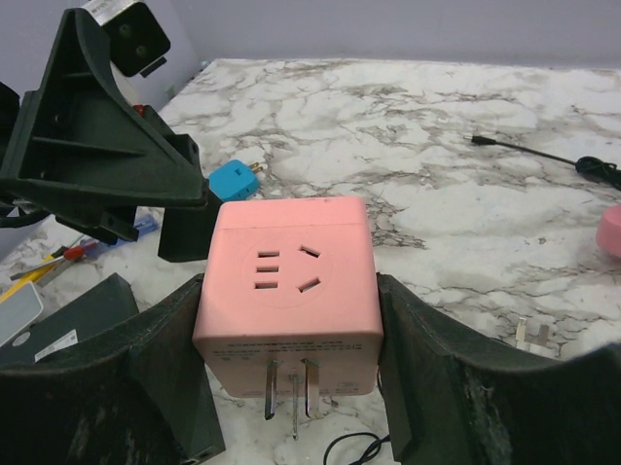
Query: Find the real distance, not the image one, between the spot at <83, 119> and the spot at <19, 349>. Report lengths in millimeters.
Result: Around 341 millimeters, point to point.
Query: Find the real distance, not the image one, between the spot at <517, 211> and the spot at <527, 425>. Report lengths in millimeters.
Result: Around 372 millimeters, point to point.
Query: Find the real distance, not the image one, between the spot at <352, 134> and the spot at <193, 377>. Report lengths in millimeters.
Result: Around 449 millimeters, point to point.
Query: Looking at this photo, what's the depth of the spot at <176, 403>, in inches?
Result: About 4.0 inches.
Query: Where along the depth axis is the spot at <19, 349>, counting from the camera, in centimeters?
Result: Approximately 40.0 centimeters.
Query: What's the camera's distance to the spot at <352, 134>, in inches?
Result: That's 20.4 inches.
